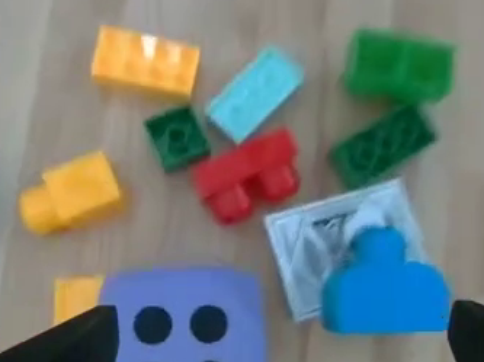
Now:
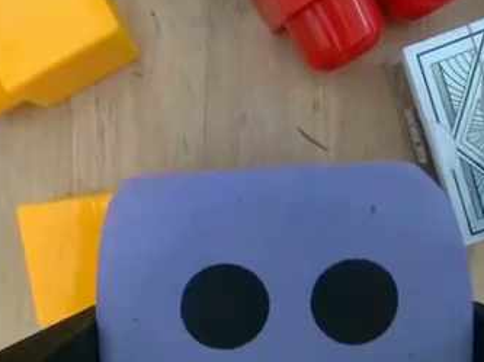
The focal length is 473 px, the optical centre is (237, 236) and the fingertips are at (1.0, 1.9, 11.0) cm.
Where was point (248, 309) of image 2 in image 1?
[163, 327]
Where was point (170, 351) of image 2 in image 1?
[126, 345]
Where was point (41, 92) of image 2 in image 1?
[76, 223]
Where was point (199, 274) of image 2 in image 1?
[142, 309]
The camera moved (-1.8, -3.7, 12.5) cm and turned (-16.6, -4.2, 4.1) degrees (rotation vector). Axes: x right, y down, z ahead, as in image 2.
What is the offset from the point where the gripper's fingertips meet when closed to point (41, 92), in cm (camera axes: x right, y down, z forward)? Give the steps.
Match in image 1: (76, 223)
Lens distortion: small
With the camera's turn undone = (76, 223) rotated by (16.6, 4.2, -4.1) degrees = (102, 94)
Disparity in x = 102 - 41 = 61 px
Pixels from centre = 102 - 237 = -135 px
Depth = (focal length × move right - pixels from centre × move ahead) / disparity = (473 × (-1.8) - (-135) × 12.5) / 61 = (-851.4 - (-1687.5)) / 61 = 836.1 / 61 = 13.7 cm
Right of the camera = (x - centre x) × depth / focal length = (41 - 237) × 13.7 / 473 = -5.7 cm
Down from the camera = (y - centre y) × depth / focal length = (92 - 236) × 13.7 / 473 = -4.2 cm
Offset = (right, down, depth) - fingertips = (-5.7, -4.2, 13.7) - (1.0, 1.9, 11.0) = (-6.7, -6.1, 2.7) cm
Between the fingers? no
